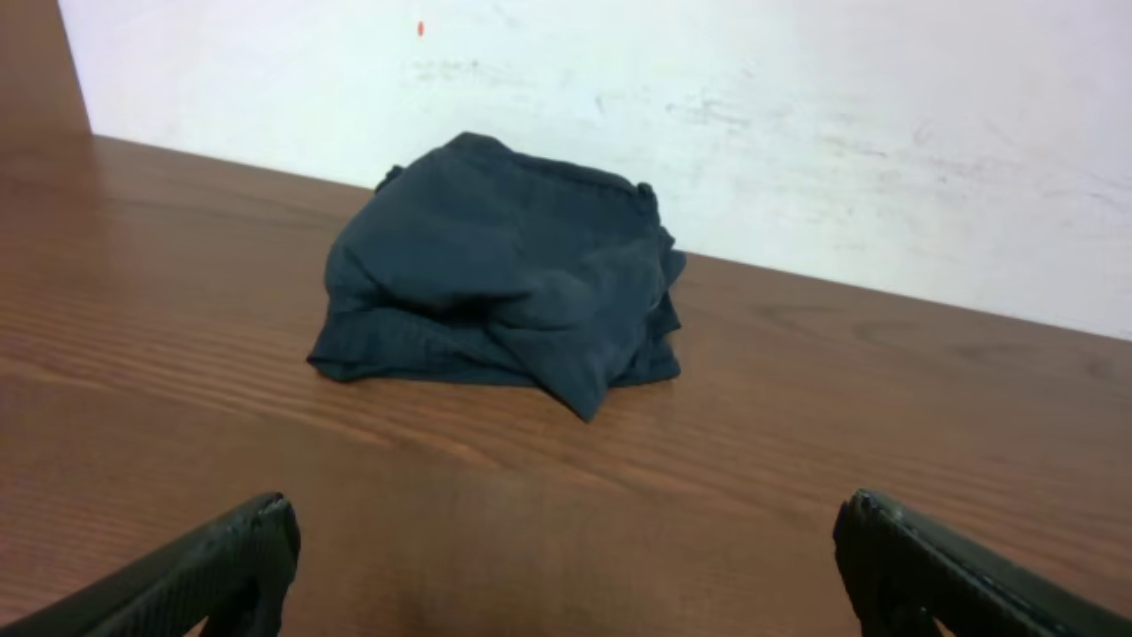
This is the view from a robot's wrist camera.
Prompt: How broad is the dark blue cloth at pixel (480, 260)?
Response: 0.222 metres

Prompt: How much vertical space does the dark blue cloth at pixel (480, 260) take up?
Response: 0.084 metres

